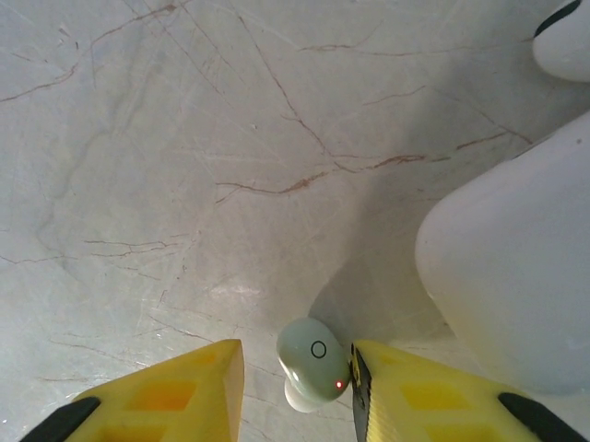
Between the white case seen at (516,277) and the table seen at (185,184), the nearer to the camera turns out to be the white case.
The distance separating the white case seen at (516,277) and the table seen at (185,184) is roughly 0.080m.
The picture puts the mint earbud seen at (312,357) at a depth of 0.092m.
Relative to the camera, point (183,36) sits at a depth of 0.089m.
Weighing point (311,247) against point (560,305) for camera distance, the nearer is point (560,305).
